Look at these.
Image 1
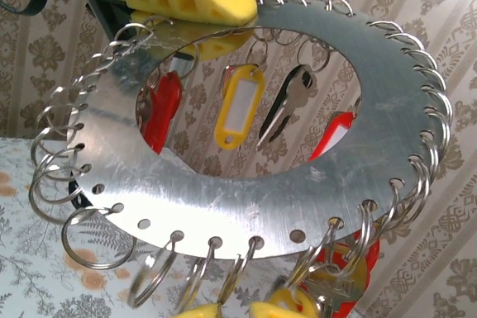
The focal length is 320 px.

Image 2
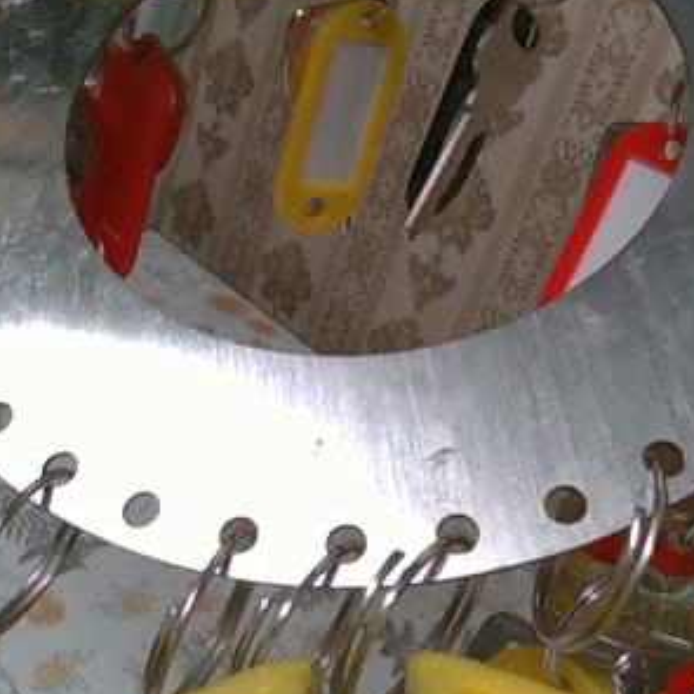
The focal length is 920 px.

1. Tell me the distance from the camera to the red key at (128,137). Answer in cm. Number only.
16.5
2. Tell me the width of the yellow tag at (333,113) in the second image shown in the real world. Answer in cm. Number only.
1.9
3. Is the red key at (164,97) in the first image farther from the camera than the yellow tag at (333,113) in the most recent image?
No
